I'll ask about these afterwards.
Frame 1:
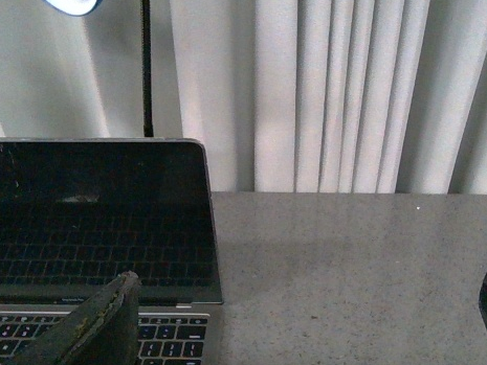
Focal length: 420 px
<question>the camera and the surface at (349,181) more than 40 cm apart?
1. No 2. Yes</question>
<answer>2</answer>
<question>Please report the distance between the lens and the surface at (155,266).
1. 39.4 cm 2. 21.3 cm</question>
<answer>1</answer>
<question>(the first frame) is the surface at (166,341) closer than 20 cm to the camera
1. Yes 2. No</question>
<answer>2</answer>
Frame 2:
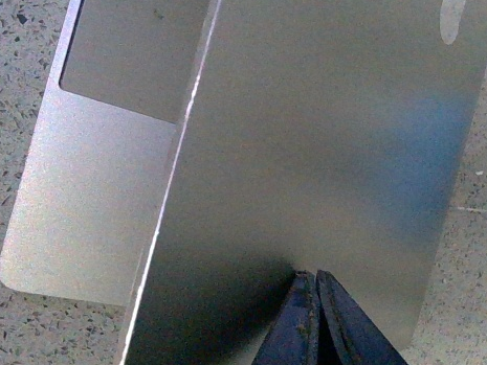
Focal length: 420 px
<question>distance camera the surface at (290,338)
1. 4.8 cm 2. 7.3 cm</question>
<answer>2</answer>
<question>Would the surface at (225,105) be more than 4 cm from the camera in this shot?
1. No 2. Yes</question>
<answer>2</answer>
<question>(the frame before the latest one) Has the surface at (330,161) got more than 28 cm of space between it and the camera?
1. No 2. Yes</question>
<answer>2</answer>
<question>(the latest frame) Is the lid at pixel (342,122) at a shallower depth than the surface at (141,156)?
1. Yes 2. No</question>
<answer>1</answer>
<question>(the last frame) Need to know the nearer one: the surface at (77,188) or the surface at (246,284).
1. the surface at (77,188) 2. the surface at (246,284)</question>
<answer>2</answer>
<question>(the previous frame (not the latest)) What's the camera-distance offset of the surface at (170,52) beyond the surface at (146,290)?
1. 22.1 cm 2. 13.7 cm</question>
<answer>2</answer>
